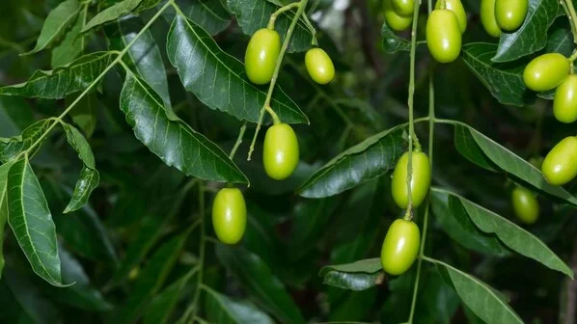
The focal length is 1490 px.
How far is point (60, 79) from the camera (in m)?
0.443
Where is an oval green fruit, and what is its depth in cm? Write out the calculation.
Pixel: (399, 247)
Endpoints: (392, 275), (407, 220)
Apparent size = √((407 − 392)² + (275 − 220)²) = 57 px
Physical size ≈ 1.7 cm
Depth = focal length × physical size / apparent size = 1490 × 1.7 / 57 = 44.4 cm
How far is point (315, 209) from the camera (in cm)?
61.3
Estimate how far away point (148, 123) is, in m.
0.440
